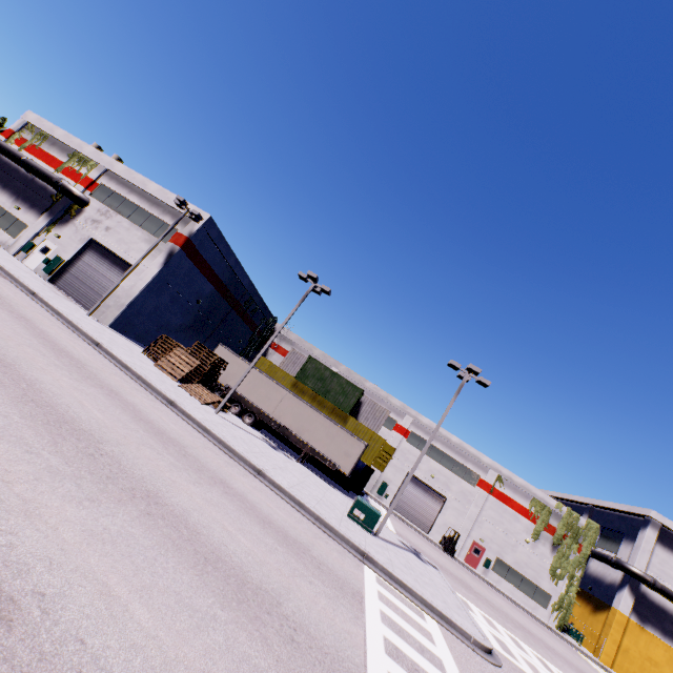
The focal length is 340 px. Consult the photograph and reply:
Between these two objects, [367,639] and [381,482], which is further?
[381,482]

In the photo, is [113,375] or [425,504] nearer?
[113,375]

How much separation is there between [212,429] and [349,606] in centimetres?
904

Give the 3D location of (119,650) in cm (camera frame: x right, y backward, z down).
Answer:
(-223, -346, 322)

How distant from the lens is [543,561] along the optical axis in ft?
117

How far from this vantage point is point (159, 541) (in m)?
5.55

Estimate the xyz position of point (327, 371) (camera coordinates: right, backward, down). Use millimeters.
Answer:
(-869, -32719, 3425)

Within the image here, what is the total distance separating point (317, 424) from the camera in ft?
87.9

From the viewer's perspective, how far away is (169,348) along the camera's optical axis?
22.0m

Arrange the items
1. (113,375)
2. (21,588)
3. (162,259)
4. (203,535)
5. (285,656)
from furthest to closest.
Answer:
1. (162,259)
2. (113,375)
3. (203,535)
4. (285,656)
5. (21,588)

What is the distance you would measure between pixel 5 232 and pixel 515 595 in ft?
189

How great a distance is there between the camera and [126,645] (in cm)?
356

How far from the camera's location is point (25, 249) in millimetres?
26062

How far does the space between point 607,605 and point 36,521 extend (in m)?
52.2

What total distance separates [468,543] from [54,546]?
42.0m

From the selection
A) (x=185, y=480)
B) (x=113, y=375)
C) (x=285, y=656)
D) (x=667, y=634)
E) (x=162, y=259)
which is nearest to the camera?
(x=285, y=656)

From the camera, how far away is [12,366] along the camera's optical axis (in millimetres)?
8031

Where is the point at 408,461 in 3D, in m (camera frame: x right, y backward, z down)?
(8.50, -39.72, 14.71)

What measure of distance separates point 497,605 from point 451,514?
518 inches

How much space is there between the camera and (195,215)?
23953 millimetres

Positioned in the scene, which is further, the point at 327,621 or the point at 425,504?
the point at 425,504

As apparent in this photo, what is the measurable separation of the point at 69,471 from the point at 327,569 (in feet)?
22.7

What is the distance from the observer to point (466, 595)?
64.2 feet
